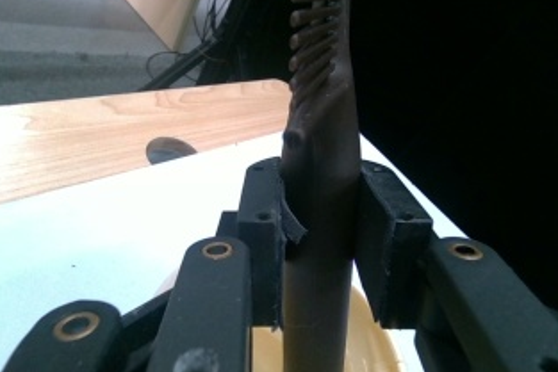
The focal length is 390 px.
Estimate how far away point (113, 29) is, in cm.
179.6
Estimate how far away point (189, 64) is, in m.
1.450
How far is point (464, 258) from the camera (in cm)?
7.1
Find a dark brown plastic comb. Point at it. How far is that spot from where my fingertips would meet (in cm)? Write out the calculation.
Where the fingertips would meet: pixel (311, 193), depth ≈ 11.2 cm
Dark brown plastic comb: pixel (321, 141), depth ≈ 9.2 cm
Forward = object depth - fingertip depth = 9.2 - 11.2 = -2.0 cm
Right of the fingertips ≈ 0.1 cm
Down from the fingertips ≈ -1.3 cm
Straight-line distance = √(forward² + right² + down²) = √((-2.0)² + 0.1² + (-1.3)²) = 2.4 cm
